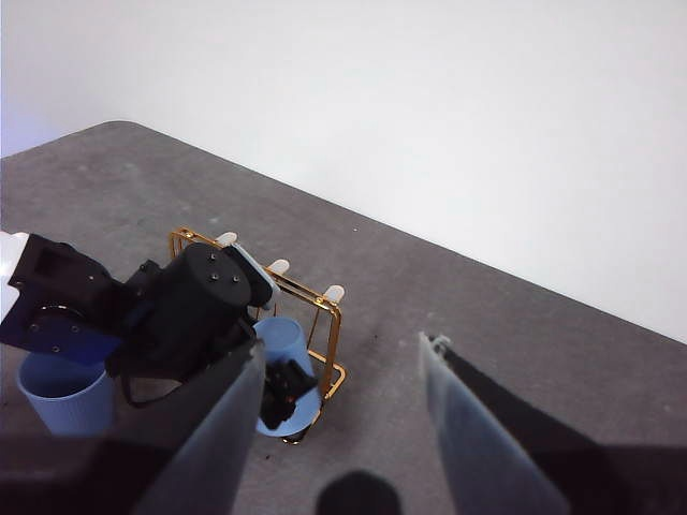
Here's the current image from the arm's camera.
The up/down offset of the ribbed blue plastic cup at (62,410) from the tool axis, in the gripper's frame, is twenty-three centimetres down.
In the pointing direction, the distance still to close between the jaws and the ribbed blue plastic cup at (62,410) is twenty-six centimetres.
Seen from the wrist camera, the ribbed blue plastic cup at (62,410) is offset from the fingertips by twenty-seven centimetres left.
